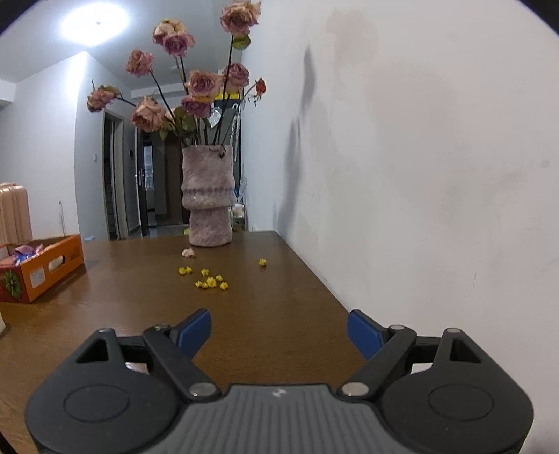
Need depth of the surface at (x=263, y=317) from the camera. Use millimeters.
Answer:
300 millimeters
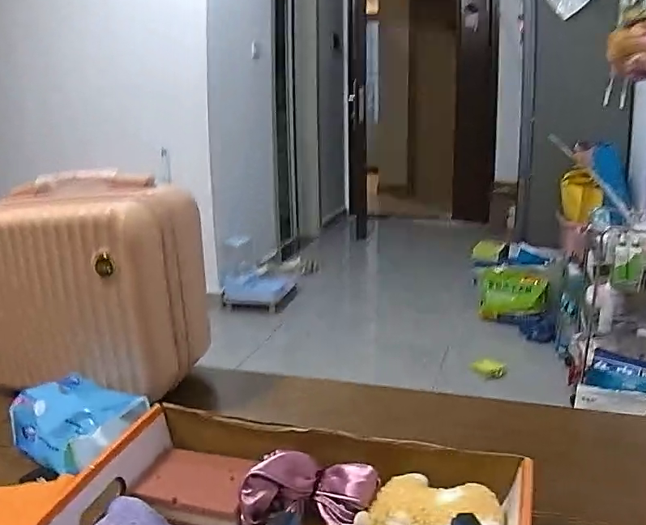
Need depth of the surface at (x=292, y=45) from the camera. Use millimeters.
Answer:
3809 millimeters
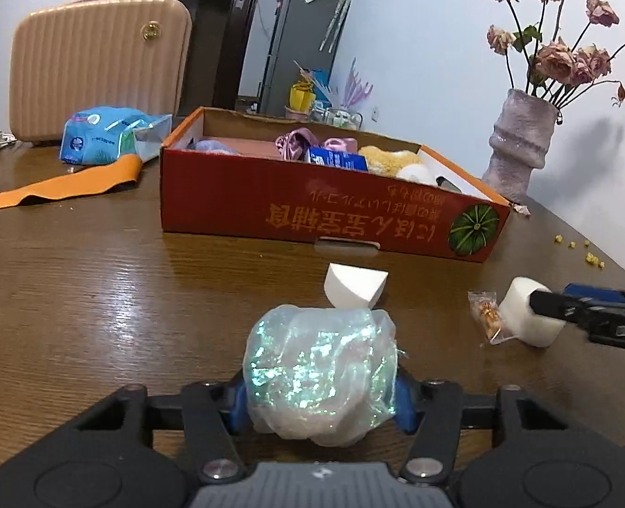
Need depth of the pink suitcase at (x=97, y=63) from the camera. Use millimeters.
Answer:
385 millimeters
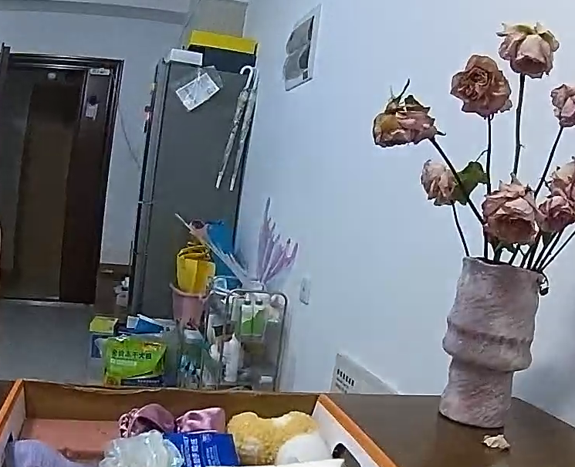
Need depth of the surface at (x=159, y=147) from the camera. Use millimeters.
Answer:
3107 millimeters
